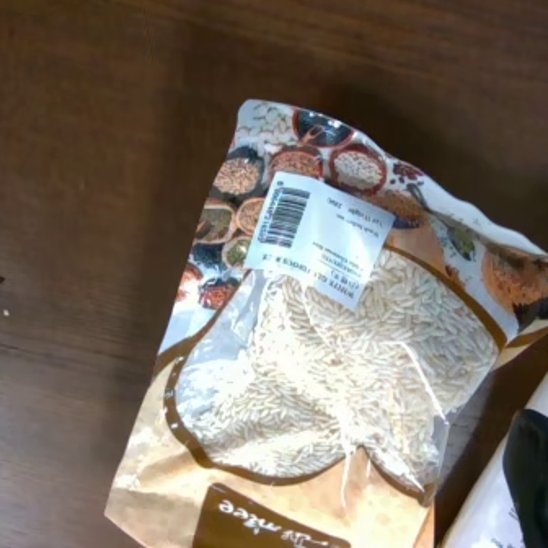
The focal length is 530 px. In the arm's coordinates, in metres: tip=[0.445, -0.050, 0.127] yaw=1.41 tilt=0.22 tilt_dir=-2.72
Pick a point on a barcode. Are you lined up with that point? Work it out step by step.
Barcode: at (281, 224)
Going straight down, the gripper lands at: (282, 262)
Error right in the image ≈ -0.002 m
Error up in the image ≈ 0.016 m
Image right, in the arm's axes = (cos(yaw), sin(yaw)) = (cos(1.41), sin(1.41)) = (0.160, 0.987)
Image up, in the arm's axes = (-sin(yaw), cos(yaw)) = (-0.987, 0.160)
Move = error right × image right + error up × image up = -0.002 × (0.160, 0.987) + 0.016 × (-0.987, 0.160) = (-0.016, 0.001) m
Target = tip + move = (0.445, -0.050) + (-0.016, 0.001) = (0.429, -0.049) m
Length of the move = √((-0.016)² + 0.001²) = 0.016 m
Lined up (within 0.02 m)? 0.016 < 0.02, so yes
